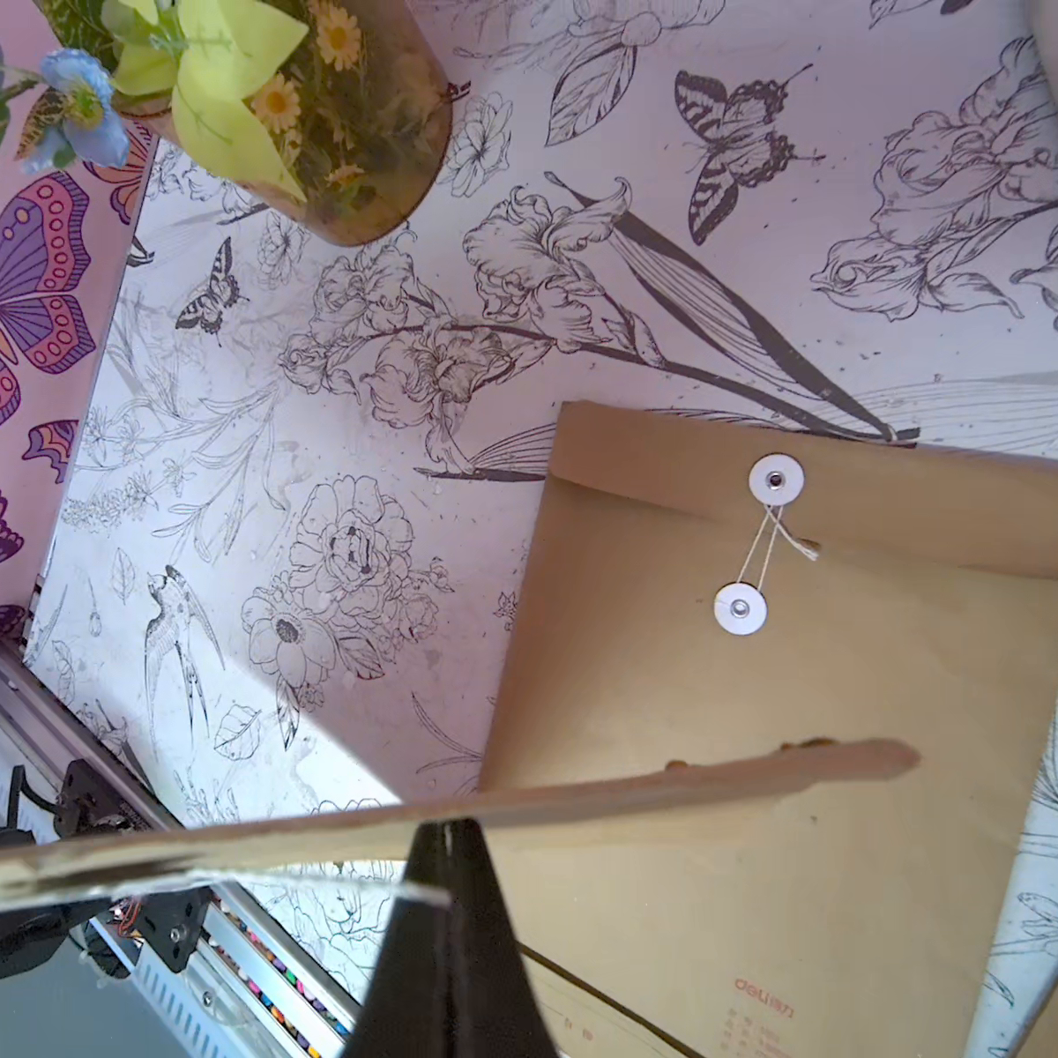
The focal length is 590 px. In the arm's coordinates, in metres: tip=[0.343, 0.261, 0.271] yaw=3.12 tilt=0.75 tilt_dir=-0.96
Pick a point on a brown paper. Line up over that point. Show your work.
Brown paper: pixel (798, 942)
Going straight down, the gripper lands at: (683, 676)
Error right in the picture ≈ 0.048 m
Error up in the picture ≈ -0.114 m
Picture right, in the arm's axes = (cos(yaw), sin(yaw)) = (cos(3.12), sin(3.12)) = (-1.000, 0.022)
Picture up, in the arm's axes = (-sin(yaw), cos(yaw)) = (-0.022, -1.000)
Move = error right × picture right + error up × picture up = 0.048 × (-1.000, 0.022) + (-0.114) × (-0.022, -1.000) = (-0.045, 0.115) m
New position = tip + move = (0.343, 0.261) + (-0.045, 0.115) = (0.298, 0.376) m
Length of the move = √((-0.045)² + 0.115²) = 0.123 m
Lined up before moving (within 0.02 m)? 0.123 ≥ 0.02, so no
